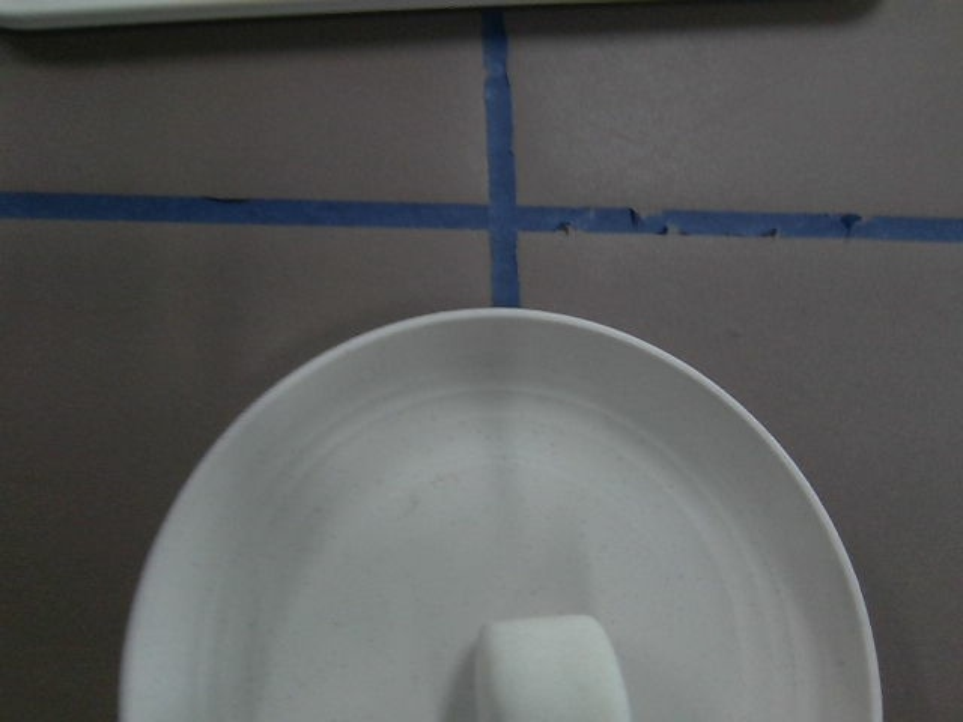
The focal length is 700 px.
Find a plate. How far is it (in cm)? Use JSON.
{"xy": [376, 512], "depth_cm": 21.6}
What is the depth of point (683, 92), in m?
0.275
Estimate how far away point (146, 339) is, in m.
0.231
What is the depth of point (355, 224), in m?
0.248
